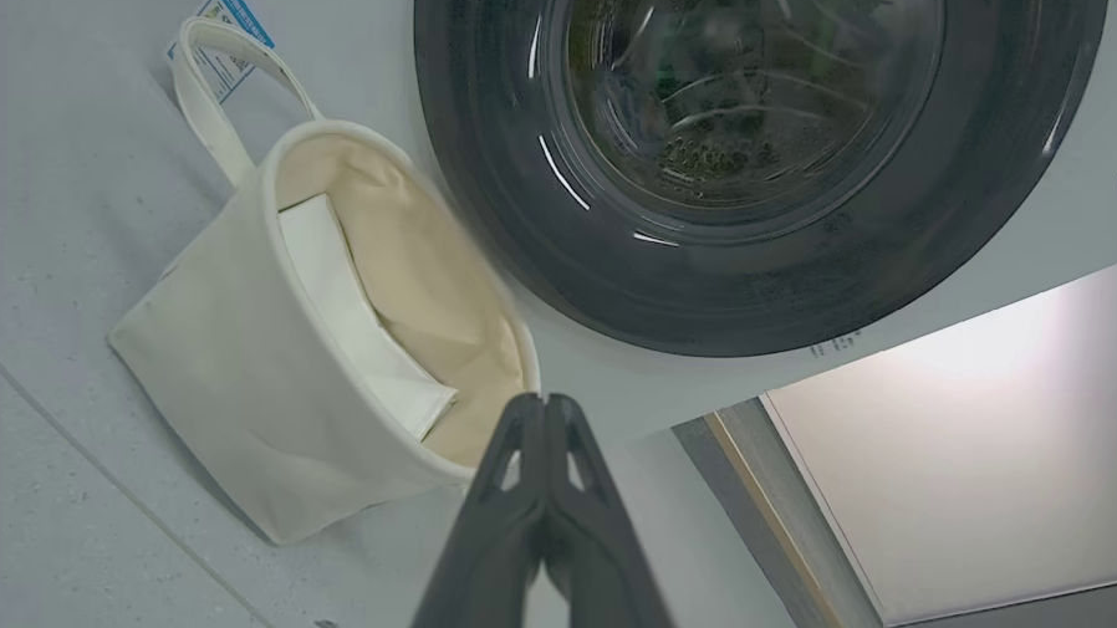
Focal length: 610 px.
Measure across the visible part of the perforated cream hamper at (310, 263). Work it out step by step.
Physical span ≈ 28.9 cm
Endpoints: (151, 395), (421, 173)
Span in the image = √((421 - 151)² + (395 - 173)²) = 350 px
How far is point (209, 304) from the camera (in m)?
0.412
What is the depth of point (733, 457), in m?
1.471
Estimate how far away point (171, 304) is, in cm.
42.9
